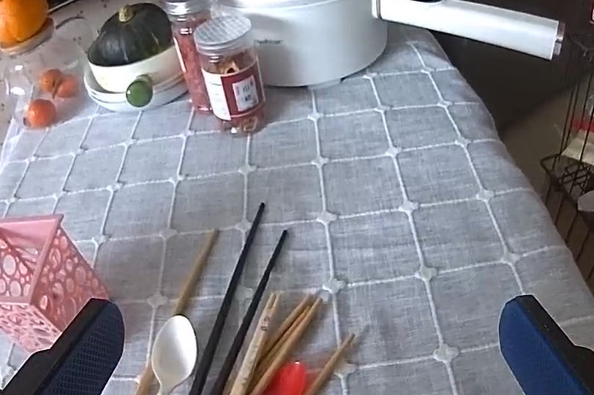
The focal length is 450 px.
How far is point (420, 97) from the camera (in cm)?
49.7
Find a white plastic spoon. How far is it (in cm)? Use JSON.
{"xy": [174, 348], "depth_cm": 30.2}
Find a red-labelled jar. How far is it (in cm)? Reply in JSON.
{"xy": [231, 75], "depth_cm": 42.7}
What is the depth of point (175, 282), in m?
0.356
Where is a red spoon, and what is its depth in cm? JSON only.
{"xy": [284, 391], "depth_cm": 27.5}
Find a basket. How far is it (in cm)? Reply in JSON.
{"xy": [8, 272], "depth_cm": 29.4}
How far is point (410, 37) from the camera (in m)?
0.589
